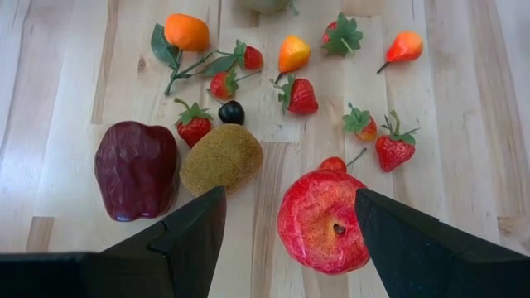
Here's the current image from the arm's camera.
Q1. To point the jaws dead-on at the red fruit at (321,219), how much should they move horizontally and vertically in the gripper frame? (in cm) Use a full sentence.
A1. The sideways and vertical offset from the gripper's axis to the red fruit at (321,219) is 2.7 centimetres to the right and 5.1 centimetres down.

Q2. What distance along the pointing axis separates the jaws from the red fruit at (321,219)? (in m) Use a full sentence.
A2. Along the tool axis, the red fruit at (321,219) sits beyond the tool tip by 0.060 metres.

